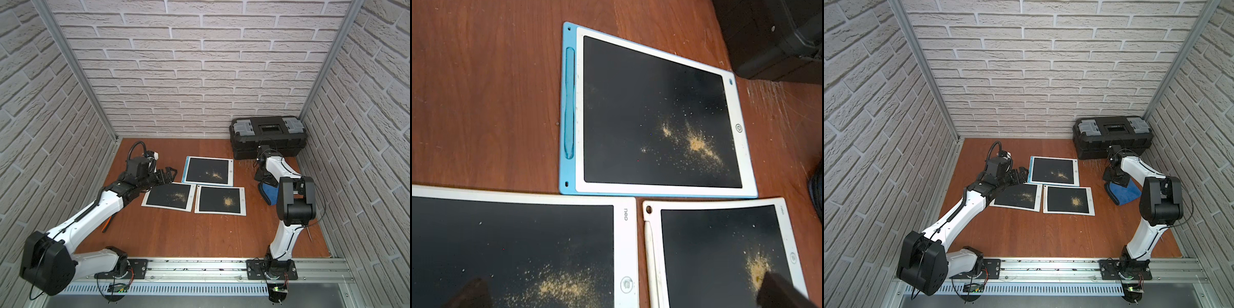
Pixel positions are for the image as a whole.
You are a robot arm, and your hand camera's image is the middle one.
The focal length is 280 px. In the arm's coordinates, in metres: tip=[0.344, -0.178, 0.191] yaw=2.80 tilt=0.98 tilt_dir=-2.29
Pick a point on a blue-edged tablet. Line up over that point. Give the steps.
Blue-edged tablet: at (659, 115)
Going straight down, the gripper lands at: (528, 269)
Error right in the picture ≈ 0.138 m
Error up in the picture ≈ 0.162 m
Picture right, in the arm's axes = (cos(yaw), sin(yaw)) = (cos(2.80), sin(2.80)) = (-0.942, 0.335)
Picture up, in the arm's axes = (-sin(yaw), cos(yaw)) = (-0.335, -0.942)
Move = error right * picture right + error up * picture up = 0.138 * (-0.942, 0.335) + 0.162 * (-0.335, -0.942) = (-0.184, -0.106) m
New position = tip + move = (0.344, -0.178) + (-0.184, -0.106) = (0.160, -0.284) m
Length of the move = sqrt((-0.184)^2 + (-0.106)^2) = 0.212 m
Already lined up (within 0.02 m)? 0.212 >= 0.02, so no
